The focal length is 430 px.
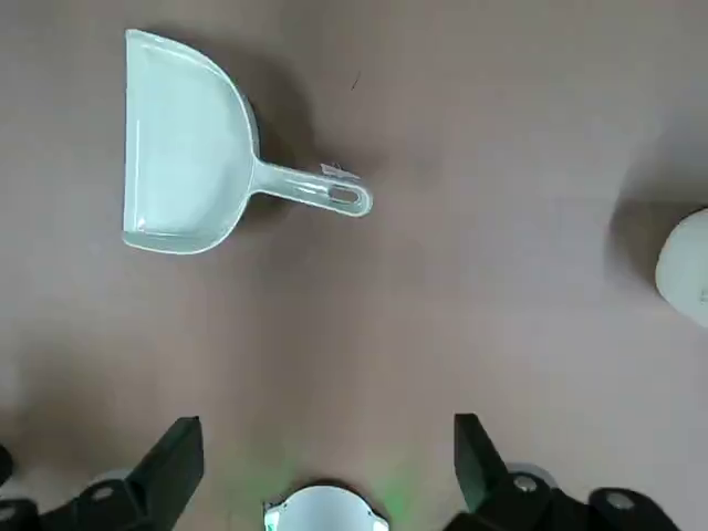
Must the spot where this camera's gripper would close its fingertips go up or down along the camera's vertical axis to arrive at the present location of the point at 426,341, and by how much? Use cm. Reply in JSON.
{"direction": "down", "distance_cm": 4.1}

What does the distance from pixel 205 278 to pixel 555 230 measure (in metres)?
0.43

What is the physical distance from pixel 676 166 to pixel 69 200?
27.82 inches

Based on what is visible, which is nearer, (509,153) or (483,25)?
(483,25)

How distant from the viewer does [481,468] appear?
0.346 feet

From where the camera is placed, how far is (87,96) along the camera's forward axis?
1.558 feet

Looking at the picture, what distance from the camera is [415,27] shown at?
1.447 feet

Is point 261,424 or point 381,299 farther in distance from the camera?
point 261,424

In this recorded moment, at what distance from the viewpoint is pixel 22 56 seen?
1.523ft

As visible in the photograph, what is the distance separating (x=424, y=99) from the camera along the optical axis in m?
0.46

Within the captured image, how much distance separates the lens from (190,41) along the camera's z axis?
1.486 feet

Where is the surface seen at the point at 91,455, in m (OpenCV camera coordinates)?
(-0.396, 0.282, 0.636)

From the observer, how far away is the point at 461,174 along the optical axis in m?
0.49

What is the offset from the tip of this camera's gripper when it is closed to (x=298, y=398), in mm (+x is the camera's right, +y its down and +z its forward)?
(-71, 127, 437)

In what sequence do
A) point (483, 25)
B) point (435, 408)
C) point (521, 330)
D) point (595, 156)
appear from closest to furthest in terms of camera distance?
point (483, 25) < point (595, 156) < point (521, 330) < point (435, 408)

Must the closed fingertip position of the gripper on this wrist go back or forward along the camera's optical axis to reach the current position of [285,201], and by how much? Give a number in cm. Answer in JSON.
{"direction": "forward", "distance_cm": 34.9}

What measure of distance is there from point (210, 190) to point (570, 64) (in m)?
0.42

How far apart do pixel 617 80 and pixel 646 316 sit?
287mm

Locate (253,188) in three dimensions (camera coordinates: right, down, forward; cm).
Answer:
(-10.3, -8.0, 43.4)

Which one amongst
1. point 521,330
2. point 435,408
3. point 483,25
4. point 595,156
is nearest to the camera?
point 483,25

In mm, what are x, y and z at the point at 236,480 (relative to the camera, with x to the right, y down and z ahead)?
(-180, 322, 643)

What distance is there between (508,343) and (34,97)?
0.63 m

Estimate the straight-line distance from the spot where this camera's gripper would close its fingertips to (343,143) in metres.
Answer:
0.38

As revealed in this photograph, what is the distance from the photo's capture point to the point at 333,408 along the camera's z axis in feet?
1.95

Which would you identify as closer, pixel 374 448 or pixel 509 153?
pixel 509 153

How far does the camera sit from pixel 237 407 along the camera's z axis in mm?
600

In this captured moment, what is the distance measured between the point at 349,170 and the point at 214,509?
560 mm
